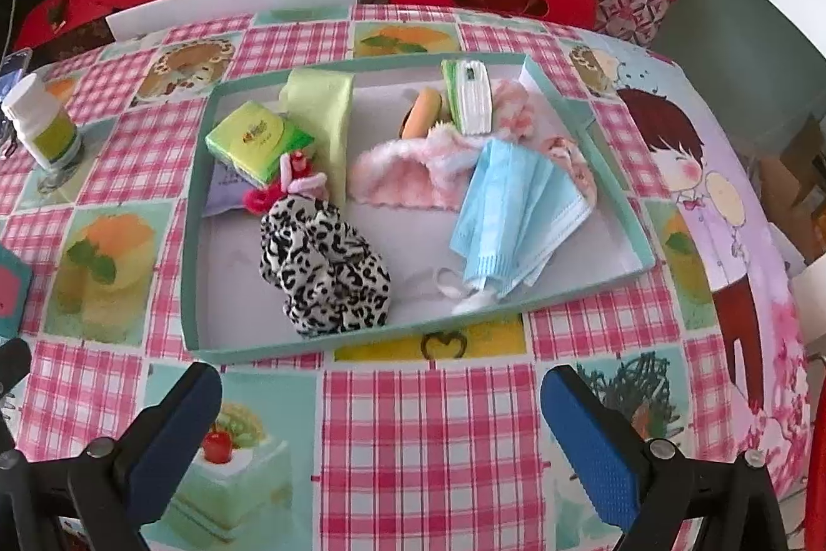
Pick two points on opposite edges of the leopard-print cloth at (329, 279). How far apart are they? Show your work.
Real size ~ 8.3 cm
Opposite edges: (280, 200), (359, 328)
Size in pixels = sqrt((359 - 280)**2 + (328 - 200)**2) = 150 px
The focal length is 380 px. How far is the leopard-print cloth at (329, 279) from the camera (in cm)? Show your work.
Distance from the camera = focal length * real size / size in pixels = 380 * 8.3 / 150 = 21.0 cm
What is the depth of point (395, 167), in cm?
23.7
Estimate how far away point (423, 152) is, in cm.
22.0
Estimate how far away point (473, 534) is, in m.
0.158
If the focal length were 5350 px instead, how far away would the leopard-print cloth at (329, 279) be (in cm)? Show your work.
Distance from the camera = focal length * real size / size in pixels = 5350 * 8.3 / 150 = 296.0 cm
